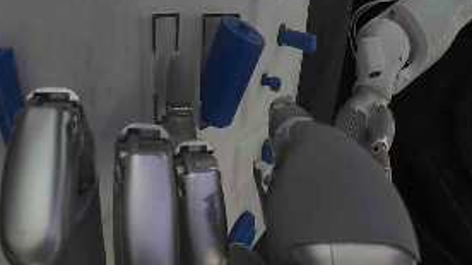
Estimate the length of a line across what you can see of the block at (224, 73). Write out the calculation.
Physical span ≈ 3.1 cm
Opposite edges: (204, 65), (248, 82)
Span in pixels = √((248 − 204)² + (82 − 65)²) = 47 px
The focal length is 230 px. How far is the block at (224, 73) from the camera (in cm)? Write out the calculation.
Depth = focal length × physical span / span in pixels = 230 × 3.1 / 47 = 15.2 cm
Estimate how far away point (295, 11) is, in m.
0.279
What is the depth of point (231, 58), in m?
0.142
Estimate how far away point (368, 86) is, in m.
0.331
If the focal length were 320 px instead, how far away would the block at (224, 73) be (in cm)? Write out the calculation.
Depth = focal length × physical span / span in pixels = 320 × 3.1 / 47 = 21.1 cm
